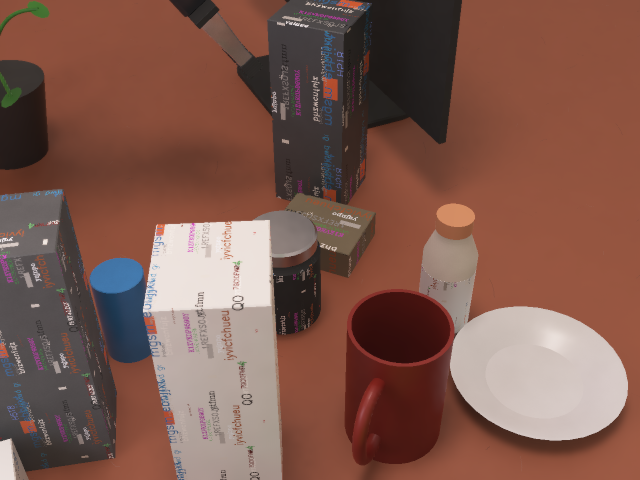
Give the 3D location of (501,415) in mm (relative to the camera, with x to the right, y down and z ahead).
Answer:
(141, 136, 612)

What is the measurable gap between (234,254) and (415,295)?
0.555 ft

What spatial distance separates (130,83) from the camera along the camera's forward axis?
104.9 cm

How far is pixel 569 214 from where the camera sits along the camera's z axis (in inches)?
32.58

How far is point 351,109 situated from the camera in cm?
77.2

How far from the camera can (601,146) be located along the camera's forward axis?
0.93 meters

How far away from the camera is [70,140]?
0.94m

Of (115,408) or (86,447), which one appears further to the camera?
(115,408)

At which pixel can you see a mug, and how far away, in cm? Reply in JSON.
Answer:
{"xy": [396, 385], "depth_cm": 53.6}

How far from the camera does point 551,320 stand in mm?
687

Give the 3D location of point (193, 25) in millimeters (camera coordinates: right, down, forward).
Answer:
(-191, -323, 1186)

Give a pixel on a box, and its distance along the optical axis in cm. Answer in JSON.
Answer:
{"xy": [320, 97], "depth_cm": 75.0}

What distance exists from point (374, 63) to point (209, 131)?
0.22m

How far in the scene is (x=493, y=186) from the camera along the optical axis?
0.87 meters

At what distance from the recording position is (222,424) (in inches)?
19.44

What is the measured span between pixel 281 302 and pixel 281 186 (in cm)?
20.7

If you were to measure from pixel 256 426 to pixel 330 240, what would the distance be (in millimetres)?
283

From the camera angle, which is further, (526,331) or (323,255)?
(323,255)

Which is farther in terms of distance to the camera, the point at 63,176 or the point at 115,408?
the point at 63,176
